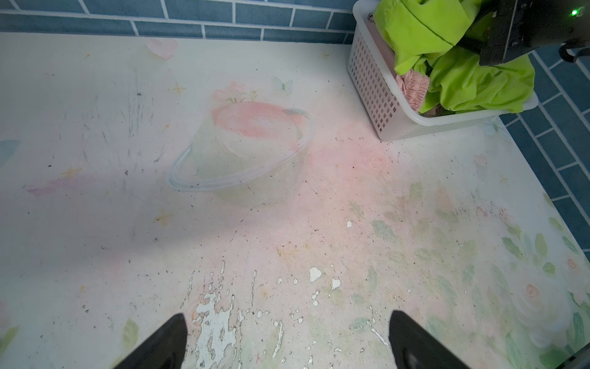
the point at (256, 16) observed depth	430 mm.
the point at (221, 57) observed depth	408 mm.
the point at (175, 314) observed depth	259 mm.
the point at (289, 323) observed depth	286 mm.
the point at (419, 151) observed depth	449 mm.
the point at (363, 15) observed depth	370 mm.
